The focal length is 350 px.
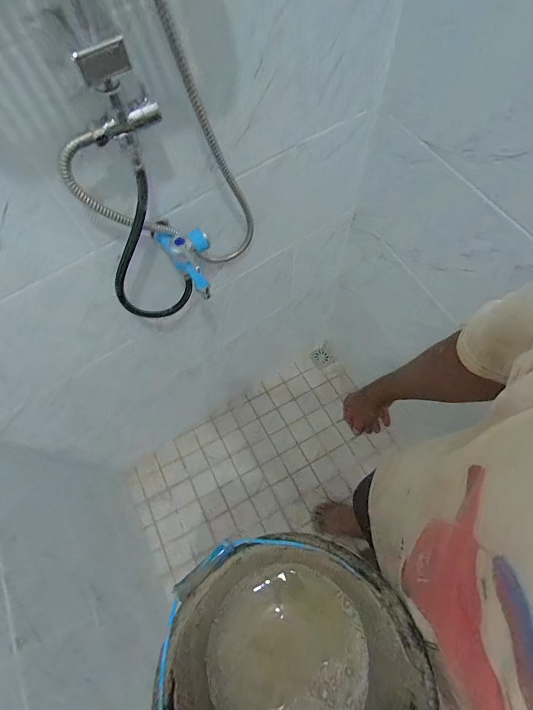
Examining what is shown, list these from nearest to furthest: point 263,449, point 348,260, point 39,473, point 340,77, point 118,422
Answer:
1. point 340,77
2. point 39,473
3. point 348,260
4. point 118,422
5. point 263,449

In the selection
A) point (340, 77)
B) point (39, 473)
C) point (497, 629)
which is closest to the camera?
point (497, 629)

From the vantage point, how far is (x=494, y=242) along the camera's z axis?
54.5cm

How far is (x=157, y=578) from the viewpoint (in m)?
0.95

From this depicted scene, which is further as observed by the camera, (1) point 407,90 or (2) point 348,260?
(2) point 348,260

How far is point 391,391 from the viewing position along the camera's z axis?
0.58 meters

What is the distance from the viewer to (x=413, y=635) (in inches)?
14.26

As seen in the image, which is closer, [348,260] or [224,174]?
[224,174]

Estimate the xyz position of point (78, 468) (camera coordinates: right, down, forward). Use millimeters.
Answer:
(-502, 303, 937)

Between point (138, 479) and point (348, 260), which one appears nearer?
point (348, 260)

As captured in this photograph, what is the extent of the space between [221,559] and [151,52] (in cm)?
55.8

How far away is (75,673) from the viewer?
0.57 metres

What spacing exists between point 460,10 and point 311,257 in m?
0.48

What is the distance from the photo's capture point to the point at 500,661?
0.22m

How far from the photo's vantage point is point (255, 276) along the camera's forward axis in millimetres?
870

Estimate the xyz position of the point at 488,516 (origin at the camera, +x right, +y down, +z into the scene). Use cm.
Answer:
(14.6, 10.6, 23.1)

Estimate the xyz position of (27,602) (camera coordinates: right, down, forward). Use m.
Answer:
(-0.375, 0.388, 0.550)

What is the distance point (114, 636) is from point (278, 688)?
45.4 cm

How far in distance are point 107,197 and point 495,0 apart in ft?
1.69

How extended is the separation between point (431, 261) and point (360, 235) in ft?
0.59

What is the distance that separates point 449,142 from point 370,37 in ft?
0.60

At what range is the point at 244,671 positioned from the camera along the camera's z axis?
432 millimetres

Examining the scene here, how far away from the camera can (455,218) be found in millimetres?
584
